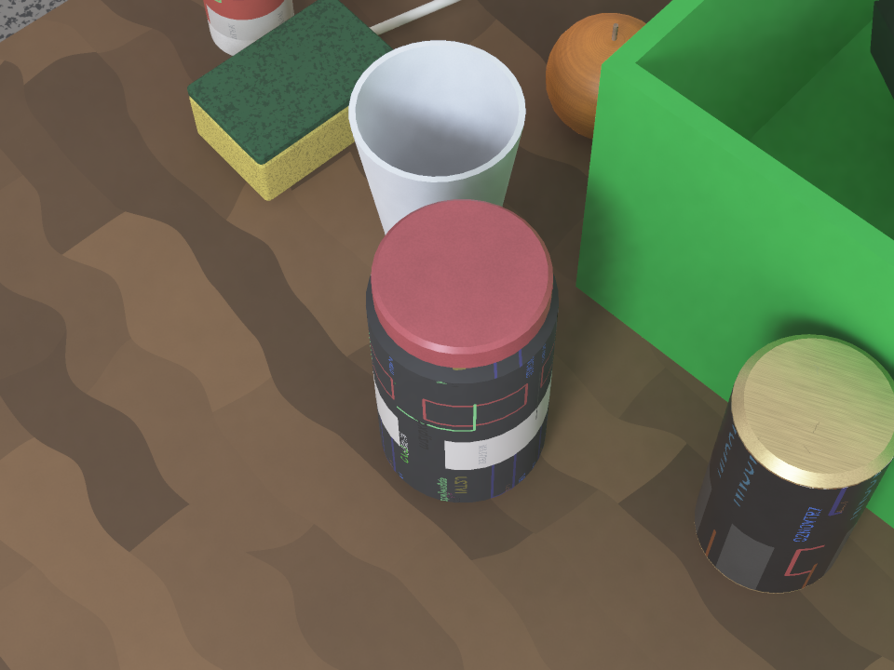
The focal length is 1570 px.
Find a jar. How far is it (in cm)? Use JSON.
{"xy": [462, 348], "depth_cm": 59.2}
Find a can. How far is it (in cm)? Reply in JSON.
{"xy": [794, 462], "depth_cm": 58.9}
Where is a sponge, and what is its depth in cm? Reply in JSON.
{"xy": [287, 96], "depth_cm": 78.1}
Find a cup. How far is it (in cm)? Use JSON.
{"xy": [436, 127], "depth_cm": 76.6}
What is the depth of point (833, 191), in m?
0.79
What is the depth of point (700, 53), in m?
0.67
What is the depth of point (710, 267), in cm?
66.7
